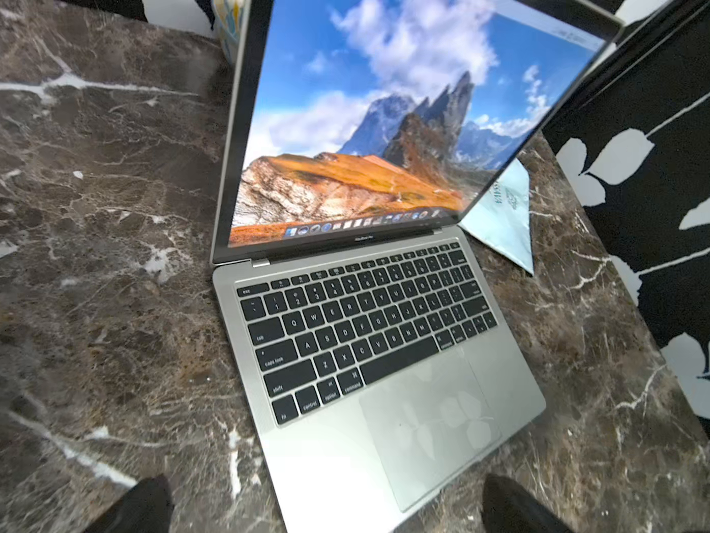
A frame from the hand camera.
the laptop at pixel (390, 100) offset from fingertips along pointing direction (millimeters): 174
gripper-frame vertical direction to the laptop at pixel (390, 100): up
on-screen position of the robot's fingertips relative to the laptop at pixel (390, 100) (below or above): below
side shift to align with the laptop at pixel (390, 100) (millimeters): right: 39
